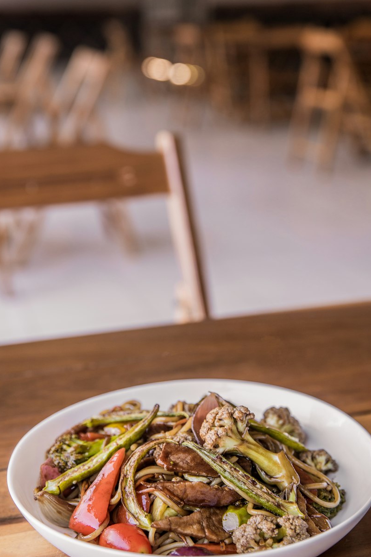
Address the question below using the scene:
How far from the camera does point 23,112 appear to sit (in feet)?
10.9

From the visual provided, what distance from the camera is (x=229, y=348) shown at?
78 centimetres

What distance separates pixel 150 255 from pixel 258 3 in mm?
7493

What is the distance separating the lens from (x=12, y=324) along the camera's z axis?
7.69 feet

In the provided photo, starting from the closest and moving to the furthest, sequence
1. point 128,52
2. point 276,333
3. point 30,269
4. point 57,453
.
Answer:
point 57,453 → point 276,333 → point 30,269 → point 128,52

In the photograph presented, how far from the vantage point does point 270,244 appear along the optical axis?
313 centimetres

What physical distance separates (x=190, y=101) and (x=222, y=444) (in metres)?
7.02

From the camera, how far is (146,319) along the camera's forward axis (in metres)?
2.39

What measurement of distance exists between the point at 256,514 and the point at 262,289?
221cm

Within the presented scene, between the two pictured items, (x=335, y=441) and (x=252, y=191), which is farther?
(x=252, y=191)

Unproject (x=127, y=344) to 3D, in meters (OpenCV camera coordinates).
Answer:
(-0.07, 0.08, 0.79)

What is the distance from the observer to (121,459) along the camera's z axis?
0.48m

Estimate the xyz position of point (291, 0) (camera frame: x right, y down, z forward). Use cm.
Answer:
(139, -362, 923)

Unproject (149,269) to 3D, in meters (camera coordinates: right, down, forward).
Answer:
(-0.15, -0.04, 2.86)

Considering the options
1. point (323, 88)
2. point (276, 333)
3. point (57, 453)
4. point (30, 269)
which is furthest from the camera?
point (323, 88)

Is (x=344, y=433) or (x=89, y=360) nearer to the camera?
(x=344, y=433)

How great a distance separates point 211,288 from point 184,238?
1575 mm

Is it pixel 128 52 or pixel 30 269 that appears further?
pixel 128 52

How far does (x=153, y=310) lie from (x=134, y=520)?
2.02 m

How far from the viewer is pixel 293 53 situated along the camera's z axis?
691cm

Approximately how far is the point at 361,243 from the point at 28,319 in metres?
1.55

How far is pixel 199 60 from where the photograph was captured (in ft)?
22.0

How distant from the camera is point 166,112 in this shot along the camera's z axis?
703 cm
